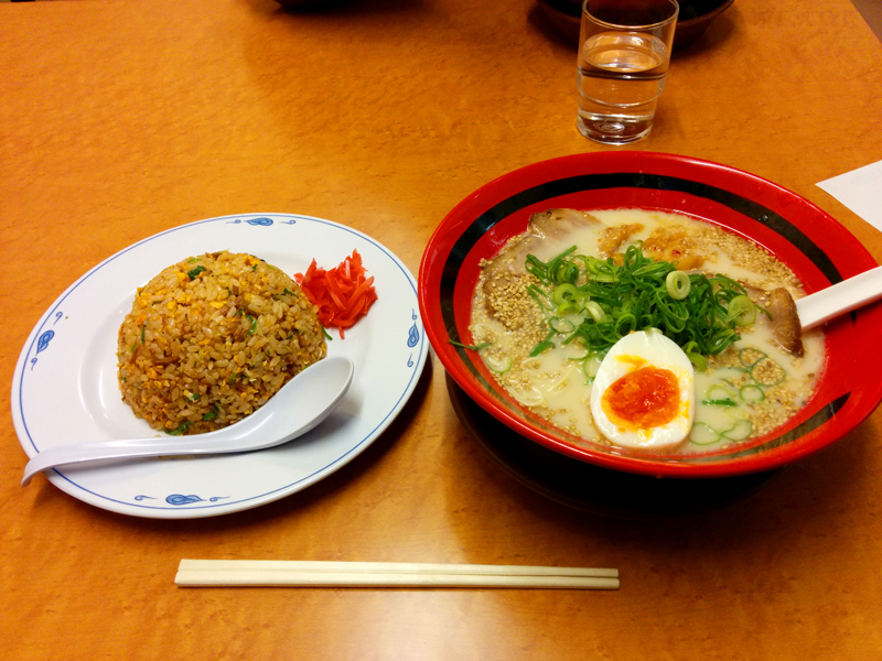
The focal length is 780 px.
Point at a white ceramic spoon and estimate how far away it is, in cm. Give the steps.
Location: (229, 439)
Opposite edges: (21, 481), (345, 392)
Span in the image = sqrt((345 - 21)^2 + (481 - 392)^2) = 336 px
Actual span ≈ 16.7 cm
Depth = focal length * actual span / span in the image = 780 * 16.7 / 336 = 38.8 cm
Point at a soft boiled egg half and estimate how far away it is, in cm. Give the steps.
Location: (644, 392)
Opposite edges: (642, 448), (646, 331)
Span in the image = sqrt((646 - 642)^2 + (448 - 331)^2) = 117 px
Actual span ≈ 5.5 cm
Depth = focal length * actual span / span in the image = 780 * 5.5 / 117 = 36.7 cm
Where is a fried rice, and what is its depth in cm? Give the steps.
Location: (214, 342)
Opposite edges: (121, 390), (304, 295)
Span in the image = sqrt((304 - 121)^2 + (390 - 295)^2) = 206 px
Actual span ≈ 10.8 cm
Depth = focal length * actual span / span in the image = 780 * 10.8 / 206 = 40.9 cm
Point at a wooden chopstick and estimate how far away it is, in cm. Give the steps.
Location: (389, 575)
Opposite edges: (178, 572), (617, 578)
Span in the image = sqrt((617 - 178)^2 + (578 - 572)^2) = 439 px
Actual span ≈ 20.0 cm
Depth = focal length * actual span / span in the image = 780 * 20.0 / 439 = 35.5 cm
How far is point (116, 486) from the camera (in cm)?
36.7
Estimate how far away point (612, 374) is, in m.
0.371
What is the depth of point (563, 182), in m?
0.445
